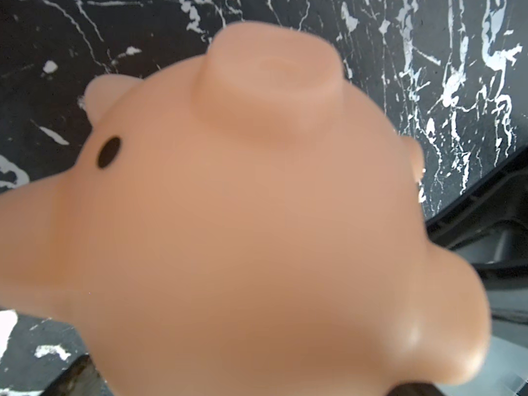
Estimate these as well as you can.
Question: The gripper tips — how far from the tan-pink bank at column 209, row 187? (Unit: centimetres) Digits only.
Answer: 6.1

